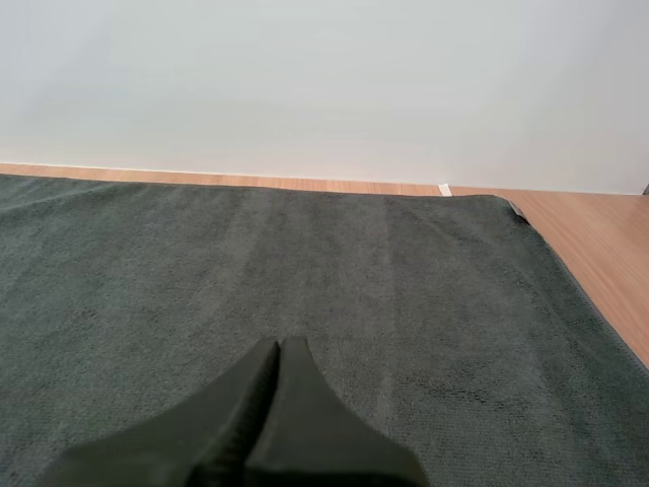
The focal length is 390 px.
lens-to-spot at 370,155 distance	46.1 centimeters
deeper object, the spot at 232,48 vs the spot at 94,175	The spot at 94,175
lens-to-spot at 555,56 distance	39.7 centimeters
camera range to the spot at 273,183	46.4 centimeters
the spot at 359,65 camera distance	40.3 centimeters
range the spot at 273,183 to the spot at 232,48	14.7 centimeters
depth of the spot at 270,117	43.5 centimeters
